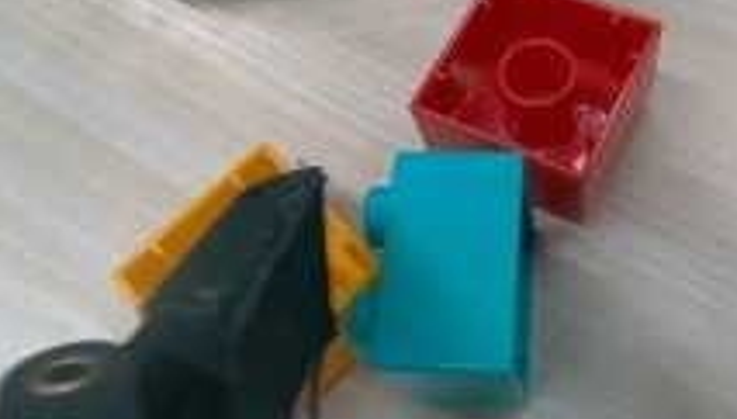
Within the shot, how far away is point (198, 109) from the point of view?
6.43 inches

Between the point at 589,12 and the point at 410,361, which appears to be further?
the point at 589,12

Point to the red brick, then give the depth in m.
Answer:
[538,88], 0.130 m

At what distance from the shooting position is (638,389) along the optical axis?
4.72 inches

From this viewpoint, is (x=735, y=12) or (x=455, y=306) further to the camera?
(x=735, y=12)

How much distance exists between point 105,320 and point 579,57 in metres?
0.100

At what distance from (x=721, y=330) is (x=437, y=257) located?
53 millimetres

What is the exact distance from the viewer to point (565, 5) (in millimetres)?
125

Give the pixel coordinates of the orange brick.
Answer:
(174, 244)

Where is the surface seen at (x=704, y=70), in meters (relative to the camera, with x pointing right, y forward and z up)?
(0.065, 0.137, 0.027)

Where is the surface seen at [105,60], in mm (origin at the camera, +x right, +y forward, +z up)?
(-57, 175, 33)

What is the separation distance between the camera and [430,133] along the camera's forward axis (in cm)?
12.9

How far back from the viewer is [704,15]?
0.465 ft

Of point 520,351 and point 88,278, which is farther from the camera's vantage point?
point 88,278

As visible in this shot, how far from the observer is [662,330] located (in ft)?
0.400

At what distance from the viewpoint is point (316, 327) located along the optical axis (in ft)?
0.318

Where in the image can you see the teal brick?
(451,278)

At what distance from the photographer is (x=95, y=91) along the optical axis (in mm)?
172

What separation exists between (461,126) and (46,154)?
0.312 feet

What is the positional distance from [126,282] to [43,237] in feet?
0.153
